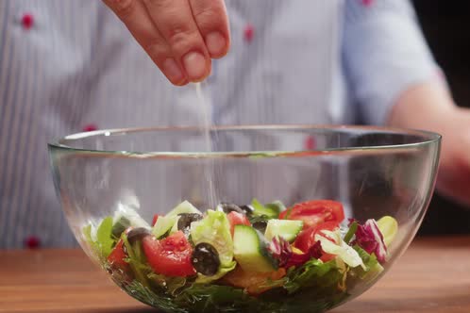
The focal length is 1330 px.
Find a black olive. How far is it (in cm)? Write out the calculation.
Pixel: (206, 259)
Edges: (199, 243), (211, 275)
Span in the image = √((211 - 199)² + (275 - 243)²) = 34 px
Real span ≈ 1.8 cm
Depth = focal length · real span / span in the image = 1330 · 1.8 / 34 = 70.4 cm
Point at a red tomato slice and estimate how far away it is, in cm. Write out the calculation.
Pixel: (315, 212)
Edges: (278, 216), (344, 211)
Span in the image = √((344 - 278)² + (216 - 211)²) = 66 px
Real span ≈ 3.8 cm
Depth = focal length · real span / span in the image = 1330 · 3.8 / 66 = 76.6 cm
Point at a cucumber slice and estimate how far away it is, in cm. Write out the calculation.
Pixel: (250, 250)
Edges: (236, 225), (262, 271)
Span in the image = √((262 - 236)² + (271 - 225)²) = 53 px
Real span ≈ 2.8 cm
Depth = focal length · real span / span in the image = 1330 · 2.8 / 53 = 70.3 cm
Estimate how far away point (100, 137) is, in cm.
84.2
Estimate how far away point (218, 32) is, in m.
0.776
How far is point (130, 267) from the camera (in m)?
0.736
